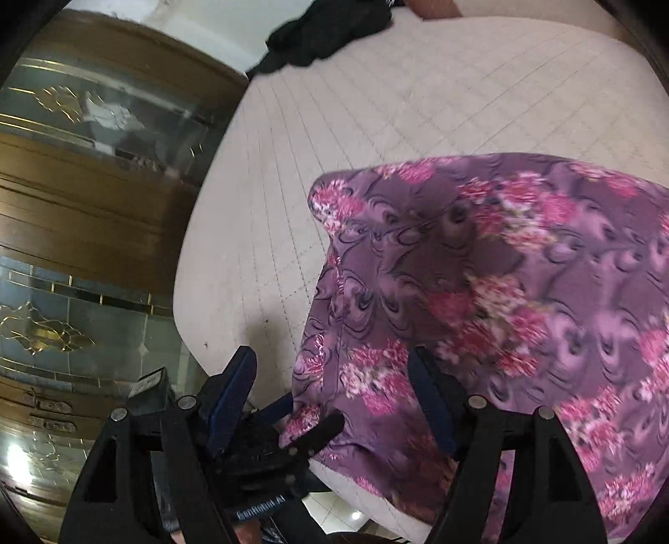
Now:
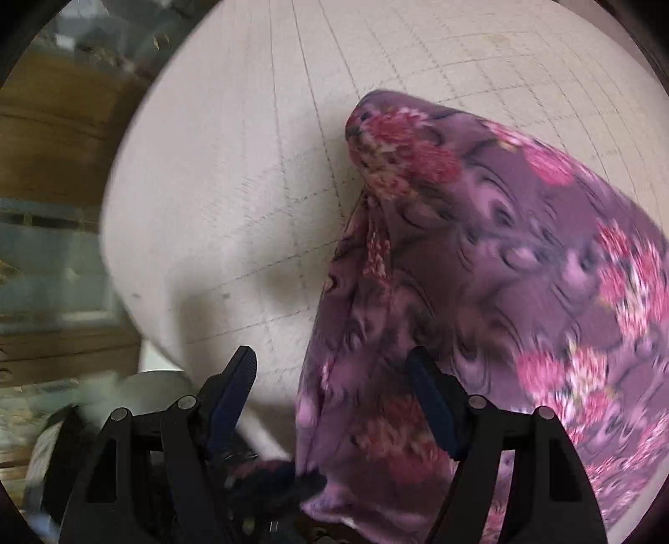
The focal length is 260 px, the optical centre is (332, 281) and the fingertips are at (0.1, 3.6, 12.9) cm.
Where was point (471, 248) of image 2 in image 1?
[378, 243]
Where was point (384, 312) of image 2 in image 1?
[342, 297]
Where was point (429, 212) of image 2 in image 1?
[353, 233]
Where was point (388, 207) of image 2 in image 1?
[334, 238]
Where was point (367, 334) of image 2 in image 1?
[335, 312]
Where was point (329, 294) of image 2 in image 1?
[315, 298]
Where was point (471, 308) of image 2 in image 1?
[386, 277]
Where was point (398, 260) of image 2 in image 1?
[343, 266]
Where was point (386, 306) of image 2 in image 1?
[342, 294]
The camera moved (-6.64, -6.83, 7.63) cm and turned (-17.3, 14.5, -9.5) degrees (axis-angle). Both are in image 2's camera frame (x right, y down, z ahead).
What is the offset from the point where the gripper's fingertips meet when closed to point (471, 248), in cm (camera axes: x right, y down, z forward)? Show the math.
Same point in image 1: (378, 243)
Lens distortion: too large to triangulate
Depth by eye ≈ 11.0 cm
Right of the camera ≈ 6.6 cm
Down from the camera ≈ -1.5 cm
Offset = (right, down, depth) - fingertips = (6.6, -1.5, 11.0) - (0.1, 3.6, 12.9) = (6.5, -5.1, -1.9) cm
Between the fingers? no
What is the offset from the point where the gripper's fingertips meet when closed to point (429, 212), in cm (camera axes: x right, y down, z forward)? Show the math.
Same point in image 1: (353, 233)
Lens distortion: small
With the camera's turn undone = (353, 233) rotated by (17.3, -14.5, 9.5) degrees = (301, 142)
Disparity in x = 301 - 429 = -128 px
Pixels from centre = 301 - 332 = -31 px
Depth = (focal length · move right - pixels from centre · move ahead) / disparity = (260 · (-6.64) - (-31) · 7.63) / (-128) = (-1726.4 - (-236.53)) / (-128) = -1489.87 / (-128) = 11.6 cm
Right of the camera ≈ 4.7 cm
Down from the camera ≈ -3.3 cm
Offset = (right, down, depth) - fingertips = (4.7, -3.3, 11.6) - (0.1, 3.6, 12.9) = (4.6, -6.9, -1.3) cm
Between the fingers? no
